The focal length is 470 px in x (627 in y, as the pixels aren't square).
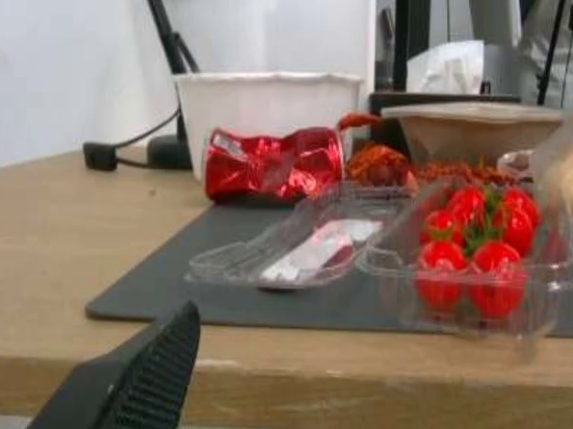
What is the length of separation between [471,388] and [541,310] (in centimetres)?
3.8

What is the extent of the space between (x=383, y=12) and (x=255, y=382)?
2.558 metres

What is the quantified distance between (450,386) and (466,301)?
0.031 metres

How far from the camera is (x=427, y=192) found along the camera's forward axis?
0.312 m

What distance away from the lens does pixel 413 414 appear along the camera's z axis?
176 mm

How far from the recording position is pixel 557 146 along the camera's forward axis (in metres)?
0.335

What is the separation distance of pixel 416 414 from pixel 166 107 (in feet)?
2.437

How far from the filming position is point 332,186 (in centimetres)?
40.4

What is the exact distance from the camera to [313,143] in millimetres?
424

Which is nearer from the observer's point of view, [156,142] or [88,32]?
[156,142]

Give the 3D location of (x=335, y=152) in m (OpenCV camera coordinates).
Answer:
(0.046, -0.040, 0.420)

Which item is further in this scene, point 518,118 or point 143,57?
point 143,57

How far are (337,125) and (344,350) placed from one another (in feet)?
1.029

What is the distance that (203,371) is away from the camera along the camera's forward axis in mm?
190

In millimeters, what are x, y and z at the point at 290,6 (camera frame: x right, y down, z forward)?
(11, -241, 754)

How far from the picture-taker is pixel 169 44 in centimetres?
69.8

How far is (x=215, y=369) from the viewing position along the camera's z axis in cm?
19.0

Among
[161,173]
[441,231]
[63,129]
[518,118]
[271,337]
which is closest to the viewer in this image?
[271,337]

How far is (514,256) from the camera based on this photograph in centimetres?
20.0

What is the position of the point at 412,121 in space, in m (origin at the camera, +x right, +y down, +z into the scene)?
(0.132, -0.071, 0.477)

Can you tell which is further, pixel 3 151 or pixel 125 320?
pixel 3 151

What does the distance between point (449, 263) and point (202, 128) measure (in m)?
0.329

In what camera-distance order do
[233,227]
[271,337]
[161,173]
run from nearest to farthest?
[271,337] → [233,227] → [161,173]
